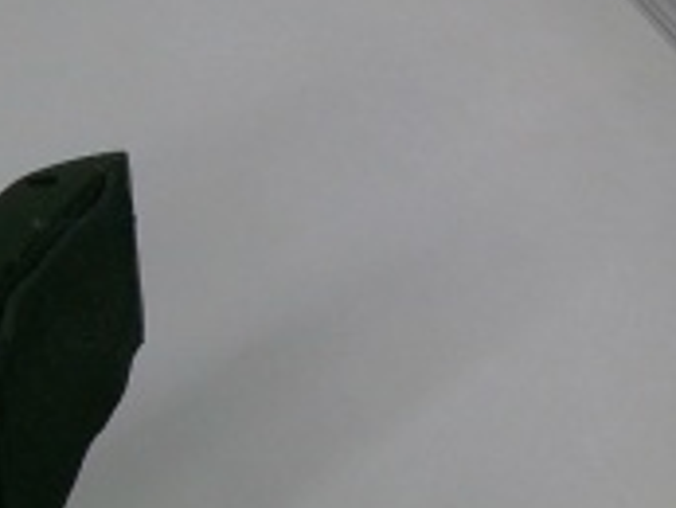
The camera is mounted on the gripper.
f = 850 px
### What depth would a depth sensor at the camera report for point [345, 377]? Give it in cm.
23.3

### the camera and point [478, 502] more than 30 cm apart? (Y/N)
N

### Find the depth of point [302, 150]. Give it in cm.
26.1

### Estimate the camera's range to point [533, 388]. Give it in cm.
24.7

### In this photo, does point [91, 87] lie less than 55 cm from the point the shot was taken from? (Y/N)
Y

